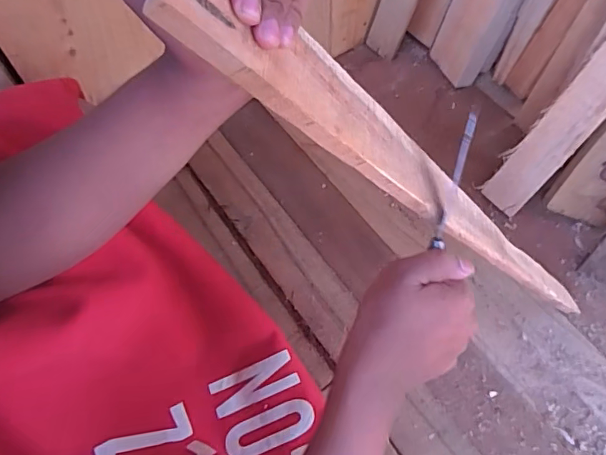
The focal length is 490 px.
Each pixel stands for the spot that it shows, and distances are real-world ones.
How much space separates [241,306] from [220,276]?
37 mm

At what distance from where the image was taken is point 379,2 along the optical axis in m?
0.773

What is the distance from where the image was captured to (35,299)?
398 millimetres

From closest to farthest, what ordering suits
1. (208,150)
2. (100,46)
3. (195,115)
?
(195,115) < (100,46) < (208,150)

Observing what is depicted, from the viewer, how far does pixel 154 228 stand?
471 millimetres

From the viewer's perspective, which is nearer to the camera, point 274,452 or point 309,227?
point 274,452

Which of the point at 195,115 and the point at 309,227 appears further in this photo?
the point at 309,227

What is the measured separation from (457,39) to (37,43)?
0.602m

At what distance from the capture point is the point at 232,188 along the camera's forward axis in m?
0.693

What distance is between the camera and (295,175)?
2.308ft

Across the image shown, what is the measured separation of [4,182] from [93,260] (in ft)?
0.336

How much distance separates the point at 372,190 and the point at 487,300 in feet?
0.708

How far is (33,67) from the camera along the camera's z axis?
0.534 m

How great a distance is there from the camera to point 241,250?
65.3 cm

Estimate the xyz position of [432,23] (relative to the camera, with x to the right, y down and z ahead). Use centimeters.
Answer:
(21.9, -34.6, 79.0)

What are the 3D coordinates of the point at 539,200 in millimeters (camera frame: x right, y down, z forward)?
(345, -39, 689)

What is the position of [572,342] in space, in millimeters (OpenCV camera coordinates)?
(332, 140, 593)

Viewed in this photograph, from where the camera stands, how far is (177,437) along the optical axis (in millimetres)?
474

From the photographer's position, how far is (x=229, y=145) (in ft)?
2.372

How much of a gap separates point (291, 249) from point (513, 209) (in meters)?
0.312

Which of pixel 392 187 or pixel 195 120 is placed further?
pixel 392 187

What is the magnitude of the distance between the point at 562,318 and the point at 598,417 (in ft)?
0.376

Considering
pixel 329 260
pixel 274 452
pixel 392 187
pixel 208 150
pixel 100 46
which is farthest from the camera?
pixel 208 150
